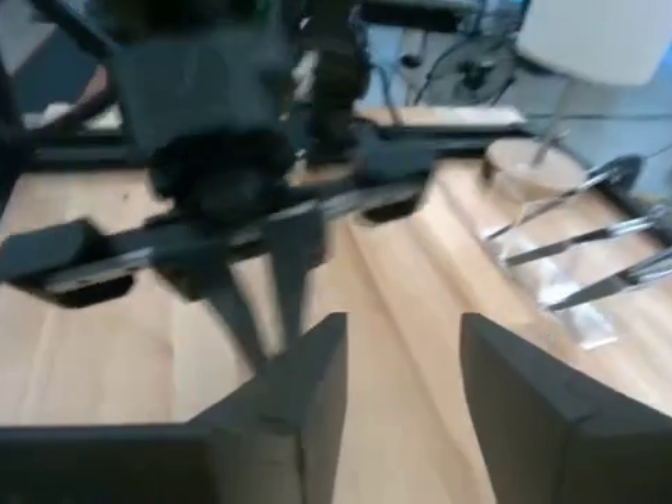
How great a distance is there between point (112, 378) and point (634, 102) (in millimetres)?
4384

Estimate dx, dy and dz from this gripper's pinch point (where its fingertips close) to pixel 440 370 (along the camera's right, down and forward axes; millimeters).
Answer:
(68, 77, 257)

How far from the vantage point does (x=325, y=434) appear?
74mm

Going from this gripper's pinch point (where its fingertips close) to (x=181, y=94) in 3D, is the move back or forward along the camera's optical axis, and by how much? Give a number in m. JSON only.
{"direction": "forward", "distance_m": 0.051}

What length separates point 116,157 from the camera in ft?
1.741

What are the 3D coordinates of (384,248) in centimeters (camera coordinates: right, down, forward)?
(5.2, -0.4, 47.8)

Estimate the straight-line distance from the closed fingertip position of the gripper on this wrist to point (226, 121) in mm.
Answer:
98

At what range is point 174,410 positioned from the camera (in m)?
0.317

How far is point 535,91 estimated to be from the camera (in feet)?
11.117

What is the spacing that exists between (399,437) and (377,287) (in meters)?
0.150

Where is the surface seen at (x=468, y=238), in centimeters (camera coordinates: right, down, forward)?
(15.2, -1.5, 51.0)

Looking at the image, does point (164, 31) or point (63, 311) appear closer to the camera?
point (164, 31)

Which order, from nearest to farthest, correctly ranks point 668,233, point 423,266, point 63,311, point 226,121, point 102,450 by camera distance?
point 102,450
point 226,121
point 63,311
point 423,266
point 668,233

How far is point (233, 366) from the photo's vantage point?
0.350 metres

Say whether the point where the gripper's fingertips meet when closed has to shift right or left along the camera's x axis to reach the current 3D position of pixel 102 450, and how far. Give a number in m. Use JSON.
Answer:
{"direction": "left", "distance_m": 0.035}

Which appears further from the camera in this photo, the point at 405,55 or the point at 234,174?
the point at 405,55

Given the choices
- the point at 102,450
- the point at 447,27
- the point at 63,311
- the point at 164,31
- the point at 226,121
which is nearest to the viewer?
the point at 102,450

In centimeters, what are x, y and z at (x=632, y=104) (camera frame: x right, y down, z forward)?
(244.2, -121.8, 357.0)

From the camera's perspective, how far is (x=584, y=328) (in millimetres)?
415

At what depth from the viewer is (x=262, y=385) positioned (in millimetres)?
69

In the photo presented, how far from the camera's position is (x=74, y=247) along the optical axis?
0.606 ft

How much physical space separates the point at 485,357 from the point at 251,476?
0.061m

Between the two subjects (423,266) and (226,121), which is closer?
(226,121)

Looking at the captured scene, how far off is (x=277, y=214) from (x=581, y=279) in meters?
0.403

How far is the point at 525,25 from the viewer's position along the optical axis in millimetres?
514

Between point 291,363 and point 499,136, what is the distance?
70.6cm

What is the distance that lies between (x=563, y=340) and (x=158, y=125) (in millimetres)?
384
